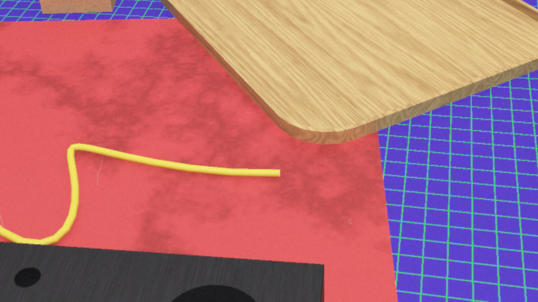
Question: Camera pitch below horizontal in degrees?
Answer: 39 deg

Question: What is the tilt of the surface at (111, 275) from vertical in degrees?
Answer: 90 deg

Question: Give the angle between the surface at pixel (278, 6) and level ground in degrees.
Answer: 0 deg

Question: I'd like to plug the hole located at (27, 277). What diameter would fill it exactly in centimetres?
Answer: 1.3 cm

